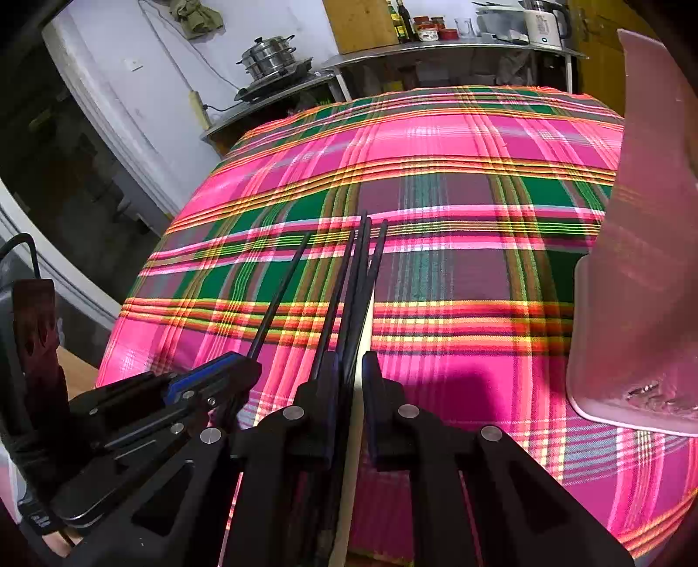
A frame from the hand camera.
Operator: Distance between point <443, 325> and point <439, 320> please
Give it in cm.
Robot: 0.4 centimeters
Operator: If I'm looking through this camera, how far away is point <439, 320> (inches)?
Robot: 5.3 inches
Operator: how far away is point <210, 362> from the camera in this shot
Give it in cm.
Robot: 14.6 centimeters
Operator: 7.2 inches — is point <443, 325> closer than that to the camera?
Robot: Yes
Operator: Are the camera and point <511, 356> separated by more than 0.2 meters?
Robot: No
